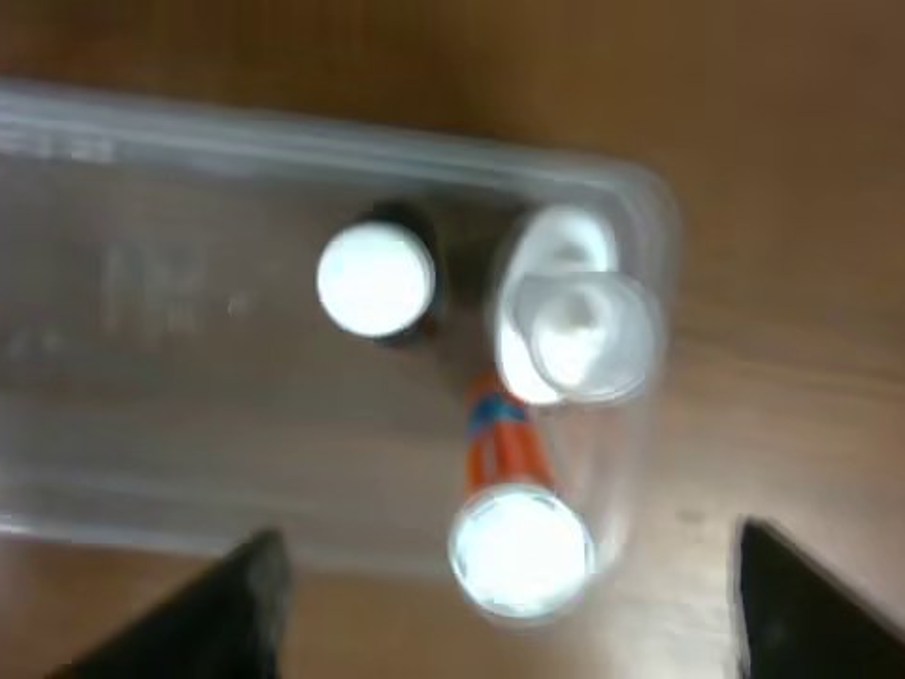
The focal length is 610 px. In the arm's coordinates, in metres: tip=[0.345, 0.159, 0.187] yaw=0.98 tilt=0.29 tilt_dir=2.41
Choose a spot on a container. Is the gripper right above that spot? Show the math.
Container: pixel (144, 406)
Going straight down, the gripper lands at: (472, 355)
Offset right in the image ≈ -0.155 m
Offset up in the image ≈ -0.024 m
Image right, in the arm's axes = (cos(yaw), sin(yaw)) = (cos(0.98), sin(0.98)) = (0.557, 0.830)
Image up, in the arm's axes = (-sin(yaw), cos(yaw)) = (-0.830, 0.557)
Move = offset right · image right + offset up · image up = -0.155 · (0.557, 0.830) + (-0.024) · (-0.830, 0.557) = (-0.066, -0.142) m
Target = tip + move = (0.345, 0.159) + (-0.066, -0.142) = (0.279, 0.017) m
Distance to move = √((-0.066)² + (-0.142)²) = 0.157 m
Lined up (within 0.02 m)? 0.157 ≥ 0.02, so no
